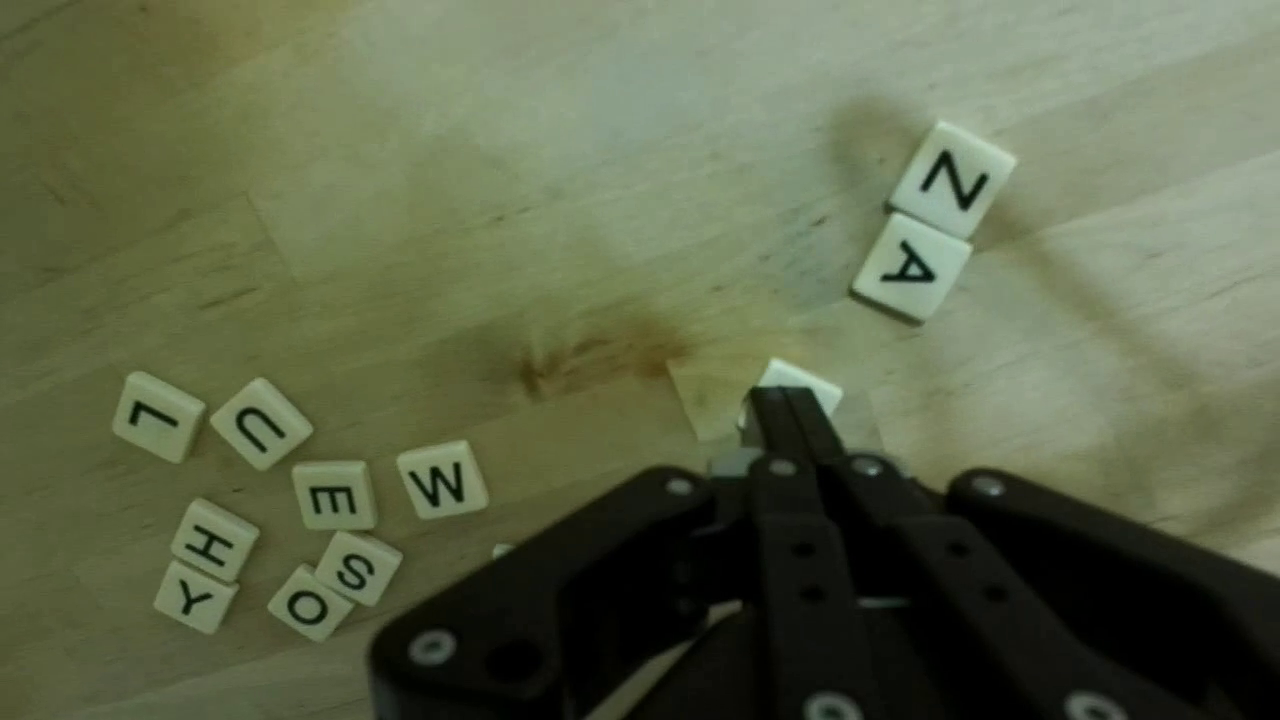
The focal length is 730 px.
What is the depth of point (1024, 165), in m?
0.151
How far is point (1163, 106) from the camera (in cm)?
14.5
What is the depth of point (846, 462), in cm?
13.0
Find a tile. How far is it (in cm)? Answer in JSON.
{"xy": [260, 421], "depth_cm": 18.1}
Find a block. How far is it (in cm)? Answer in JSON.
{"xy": [157, 411], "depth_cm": 18.3}
